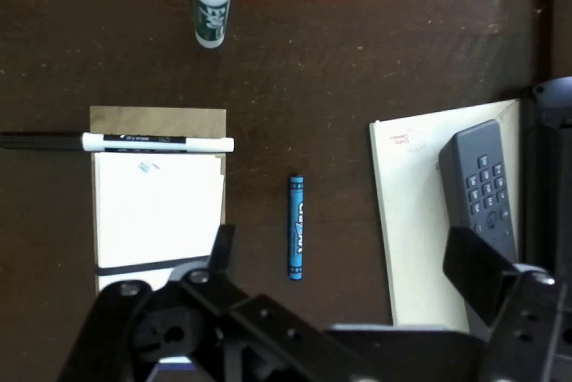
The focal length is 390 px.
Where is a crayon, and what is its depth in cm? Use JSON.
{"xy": [296, 228], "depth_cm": 27.1}
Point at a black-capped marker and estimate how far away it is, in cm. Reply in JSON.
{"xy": [158, 144], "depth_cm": 23.6}
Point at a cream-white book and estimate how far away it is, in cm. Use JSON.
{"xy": [401, 213], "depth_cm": 28.2}
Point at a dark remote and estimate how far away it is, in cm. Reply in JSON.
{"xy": [480, 180], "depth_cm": 25.6}
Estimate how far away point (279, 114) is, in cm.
26.5
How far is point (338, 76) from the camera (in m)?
0.27
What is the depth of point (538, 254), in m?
0.28
